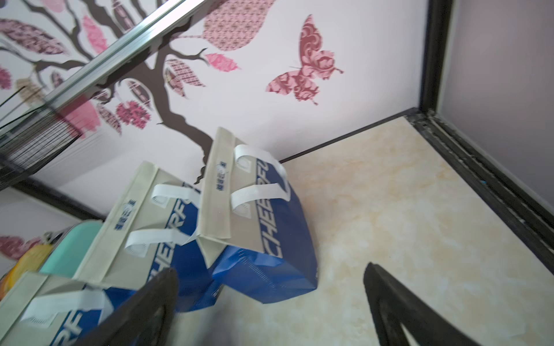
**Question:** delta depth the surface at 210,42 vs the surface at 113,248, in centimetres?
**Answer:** 12.4

